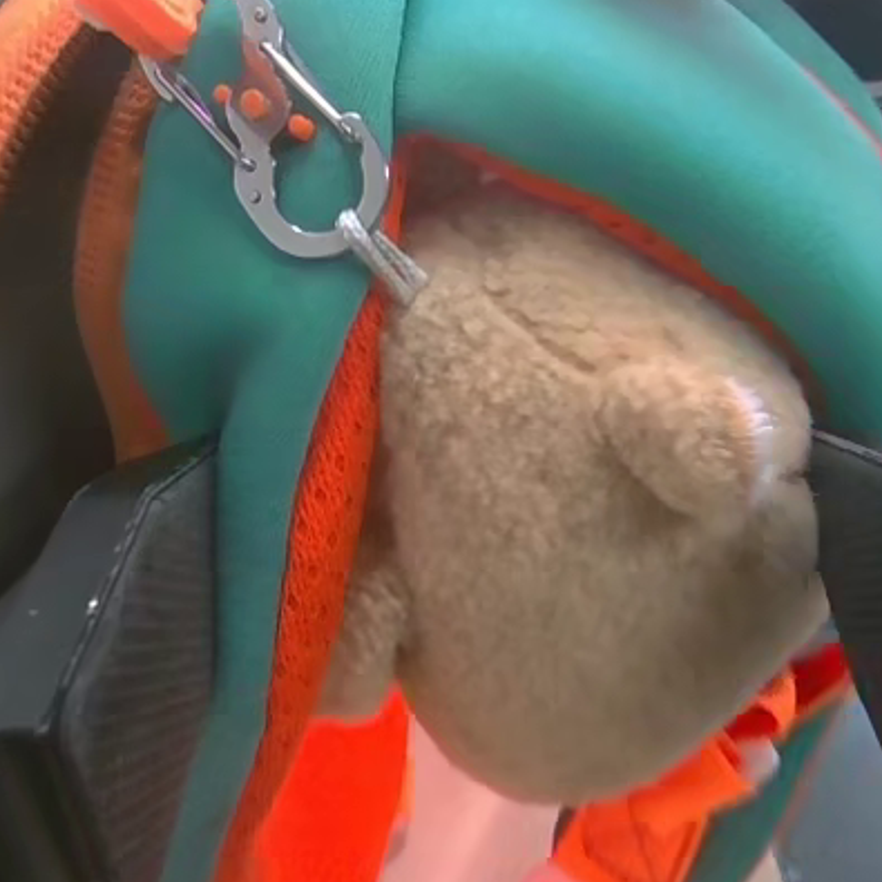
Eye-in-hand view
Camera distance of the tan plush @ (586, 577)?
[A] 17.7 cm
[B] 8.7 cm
[B] 8.7 cm
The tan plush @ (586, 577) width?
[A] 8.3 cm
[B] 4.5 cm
[B] 4.5 cm
